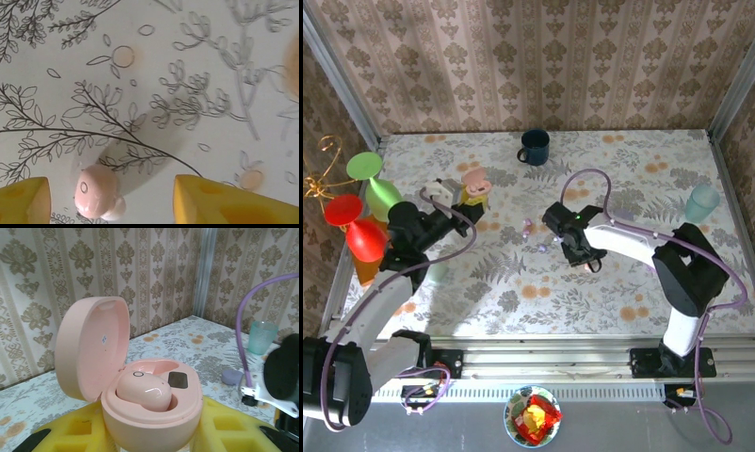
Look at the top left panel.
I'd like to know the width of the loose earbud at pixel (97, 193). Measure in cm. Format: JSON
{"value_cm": 1.7}
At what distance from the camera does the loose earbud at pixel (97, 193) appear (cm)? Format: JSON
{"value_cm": 12.0}
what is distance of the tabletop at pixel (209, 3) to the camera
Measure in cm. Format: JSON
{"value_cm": 12.6}
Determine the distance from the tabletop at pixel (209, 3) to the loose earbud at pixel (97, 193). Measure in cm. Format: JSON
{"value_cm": 8.8}
